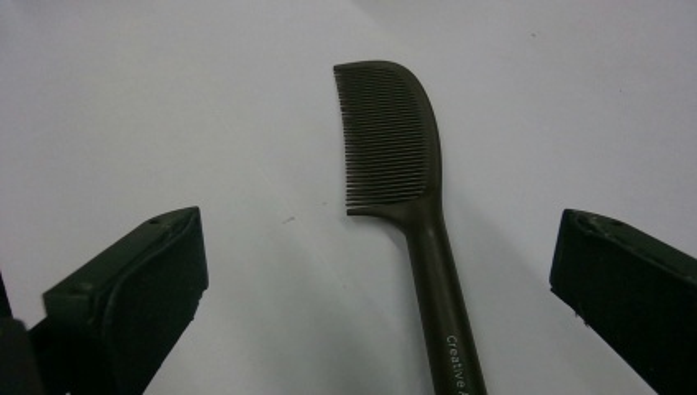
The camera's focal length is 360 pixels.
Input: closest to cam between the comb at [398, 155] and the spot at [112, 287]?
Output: The spot at [112, 287]
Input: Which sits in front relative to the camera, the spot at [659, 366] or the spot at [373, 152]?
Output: The spot at [659, 366]
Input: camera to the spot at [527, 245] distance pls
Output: 17.1 cm
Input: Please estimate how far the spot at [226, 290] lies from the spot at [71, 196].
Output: 9.4 cm
